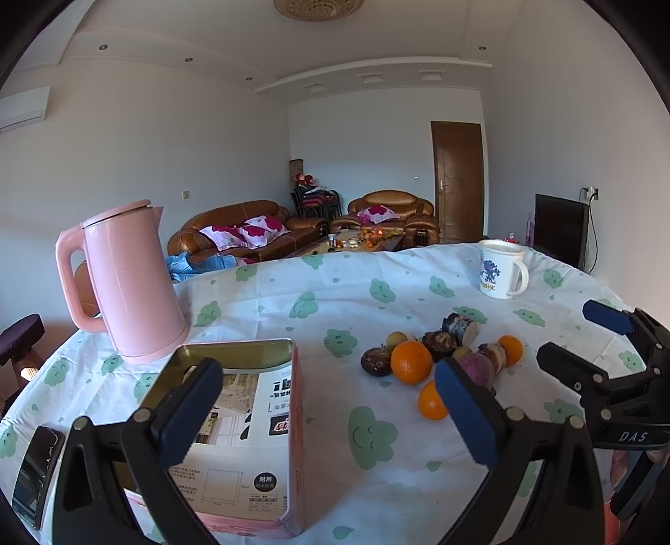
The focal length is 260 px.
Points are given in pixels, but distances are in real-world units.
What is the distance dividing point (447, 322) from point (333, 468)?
8.96 inches

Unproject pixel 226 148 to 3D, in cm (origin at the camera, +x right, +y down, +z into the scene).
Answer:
(-138.4, -188.1, 293.1)

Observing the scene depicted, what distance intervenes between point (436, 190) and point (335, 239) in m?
2.652

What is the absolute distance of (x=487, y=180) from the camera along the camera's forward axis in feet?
11.170

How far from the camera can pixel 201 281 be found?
17.98 inches

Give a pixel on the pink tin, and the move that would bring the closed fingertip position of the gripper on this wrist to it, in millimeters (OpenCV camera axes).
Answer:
(235, 440), offset (-85, 106, 63)

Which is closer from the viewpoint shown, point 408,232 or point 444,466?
point 444,466

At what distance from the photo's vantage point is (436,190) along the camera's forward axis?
3797 millimetres

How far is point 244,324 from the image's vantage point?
39.8 centimetres

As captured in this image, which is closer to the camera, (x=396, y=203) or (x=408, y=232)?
(x=408, y=232)

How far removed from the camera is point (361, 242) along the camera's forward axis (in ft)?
7.052

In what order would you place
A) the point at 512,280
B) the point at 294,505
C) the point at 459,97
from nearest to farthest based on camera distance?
1. the point at 294,505
2. the point at 512,280
3. the point at 459,97

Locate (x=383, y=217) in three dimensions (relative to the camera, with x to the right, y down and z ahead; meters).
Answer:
(0.764, -0.957, 3.390)

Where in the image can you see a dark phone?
(36, 474)

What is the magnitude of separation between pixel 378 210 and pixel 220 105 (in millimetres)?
2739

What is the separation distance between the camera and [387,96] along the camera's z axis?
342.2 centimetres

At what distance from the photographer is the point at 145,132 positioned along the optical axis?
1785 mm

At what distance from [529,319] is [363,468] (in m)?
0.357

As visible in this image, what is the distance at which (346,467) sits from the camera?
16.8cm
